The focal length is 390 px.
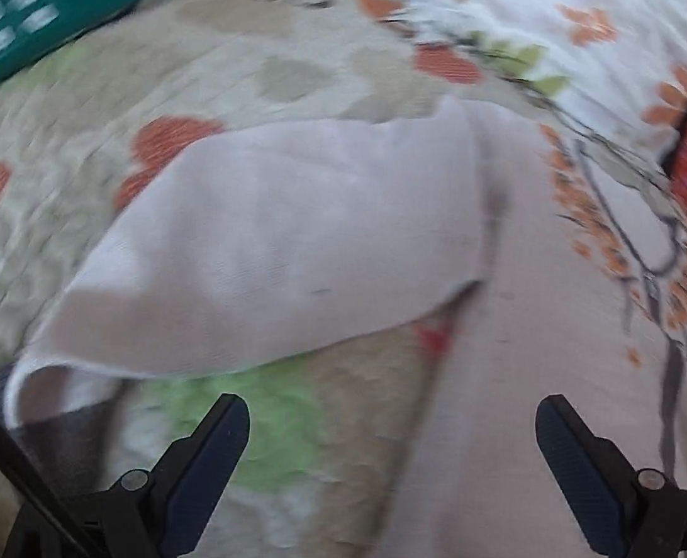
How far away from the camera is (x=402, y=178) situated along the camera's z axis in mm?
256

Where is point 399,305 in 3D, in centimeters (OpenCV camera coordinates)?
(2.9, 1.3, 19.5)

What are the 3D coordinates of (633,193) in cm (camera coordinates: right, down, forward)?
(34.2, -10.7, 35.9)

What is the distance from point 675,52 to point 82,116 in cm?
62.2

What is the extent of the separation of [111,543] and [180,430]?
0.09m

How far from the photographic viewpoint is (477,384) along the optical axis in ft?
0.60

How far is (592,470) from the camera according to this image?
6.4cm

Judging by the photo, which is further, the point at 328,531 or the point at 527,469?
the point at 527,469

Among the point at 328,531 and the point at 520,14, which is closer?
the point at 328,531

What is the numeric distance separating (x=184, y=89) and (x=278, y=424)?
0.23m

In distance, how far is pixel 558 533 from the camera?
146 mm

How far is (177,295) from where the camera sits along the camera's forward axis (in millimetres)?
155

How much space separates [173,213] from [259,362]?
80 mm

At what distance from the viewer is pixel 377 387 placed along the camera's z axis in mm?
167

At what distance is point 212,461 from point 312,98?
0.833 ft

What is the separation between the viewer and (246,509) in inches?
5.05

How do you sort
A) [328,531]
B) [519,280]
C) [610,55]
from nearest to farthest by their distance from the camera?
1. [328,531]
2. [519,280]
3. [610,55]

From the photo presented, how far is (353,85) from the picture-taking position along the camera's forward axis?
11.51 inches

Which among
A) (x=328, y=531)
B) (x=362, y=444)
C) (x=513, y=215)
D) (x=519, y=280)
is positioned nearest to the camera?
(x=328, y=531)

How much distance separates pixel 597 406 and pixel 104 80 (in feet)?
1.30

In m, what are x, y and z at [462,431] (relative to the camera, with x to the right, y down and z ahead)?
(0.055, 0.072, 0.167)

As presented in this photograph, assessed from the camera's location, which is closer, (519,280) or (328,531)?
(328,531)

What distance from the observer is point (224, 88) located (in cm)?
24.5
